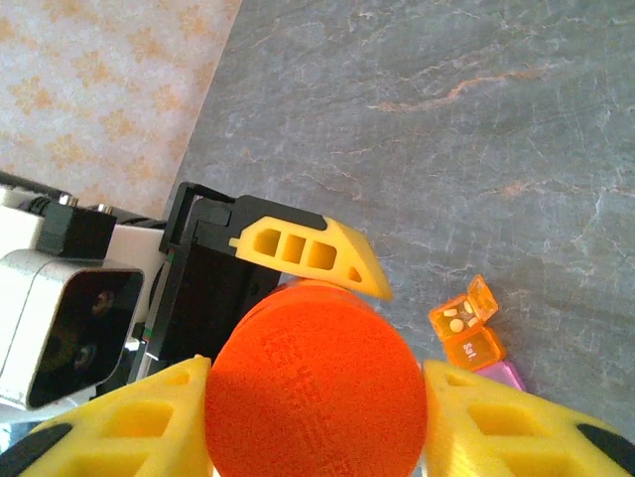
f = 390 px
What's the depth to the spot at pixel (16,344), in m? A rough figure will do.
Approximately 0.10 meters.

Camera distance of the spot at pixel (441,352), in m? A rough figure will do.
Approximately 0.34 meters.

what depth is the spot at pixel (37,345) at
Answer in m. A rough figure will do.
Approximately 0.10 meters.

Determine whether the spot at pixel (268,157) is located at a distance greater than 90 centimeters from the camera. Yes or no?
No.

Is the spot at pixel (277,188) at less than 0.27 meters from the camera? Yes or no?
No.

